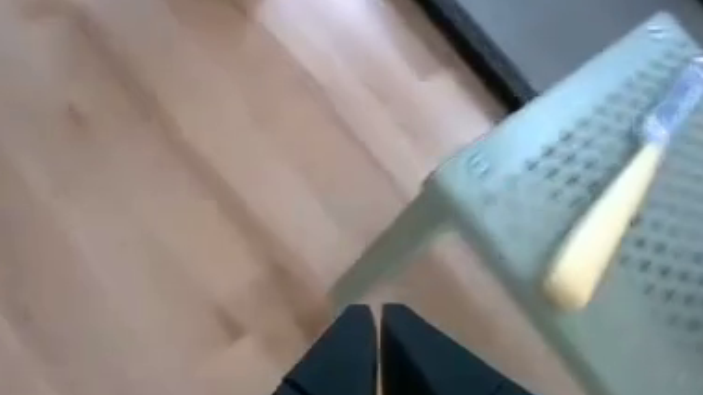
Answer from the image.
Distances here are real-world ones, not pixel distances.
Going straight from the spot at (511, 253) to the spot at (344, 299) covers thirteen centimetres.
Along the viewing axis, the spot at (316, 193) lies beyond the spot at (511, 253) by fourteen centimetres.
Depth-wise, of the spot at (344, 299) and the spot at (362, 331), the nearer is the spot at (362, 331).
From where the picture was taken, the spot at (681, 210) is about twenty-nine centimetres away.
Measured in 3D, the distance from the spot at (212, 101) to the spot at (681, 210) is twenty-seven centimetres.
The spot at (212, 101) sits thirty-eight centimetres from the camera.
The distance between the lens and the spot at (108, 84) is thirty-five centimetres.
